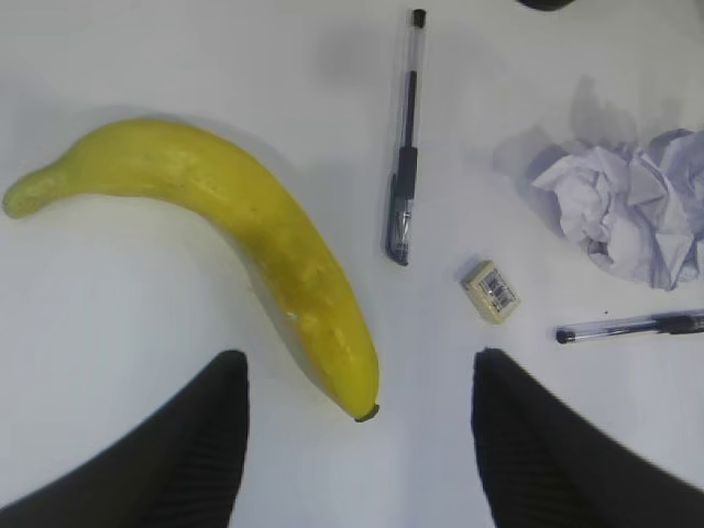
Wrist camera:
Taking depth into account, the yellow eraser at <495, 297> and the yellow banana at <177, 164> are 19.1 cm apart.
